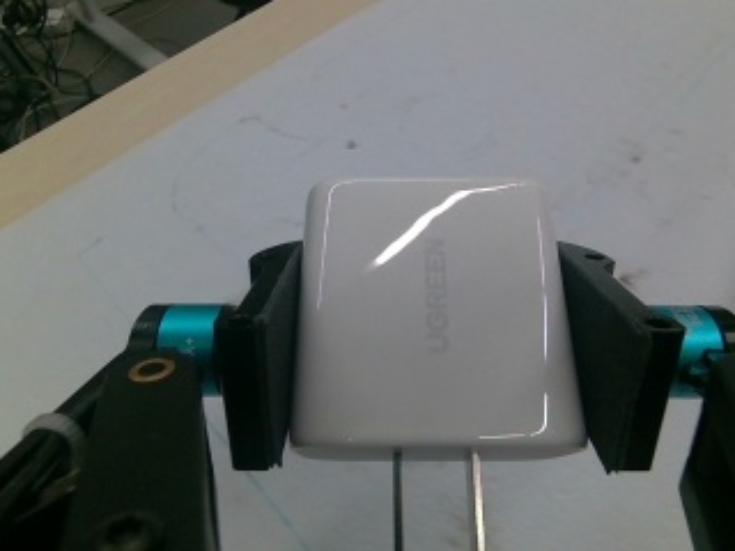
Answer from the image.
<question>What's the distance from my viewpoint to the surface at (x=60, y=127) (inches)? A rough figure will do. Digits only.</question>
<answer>12</answer>
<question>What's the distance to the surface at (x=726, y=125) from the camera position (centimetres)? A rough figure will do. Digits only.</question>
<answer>26</answer>
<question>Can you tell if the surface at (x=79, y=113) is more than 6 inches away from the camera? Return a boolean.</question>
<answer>True</answer>
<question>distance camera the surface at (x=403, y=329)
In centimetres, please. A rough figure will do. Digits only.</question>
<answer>9</answer>
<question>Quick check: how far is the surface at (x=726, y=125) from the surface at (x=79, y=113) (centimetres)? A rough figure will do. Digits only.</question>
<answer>38</answer>
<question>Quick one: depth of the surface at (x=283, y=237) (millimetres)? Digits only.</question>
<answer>245</answer>
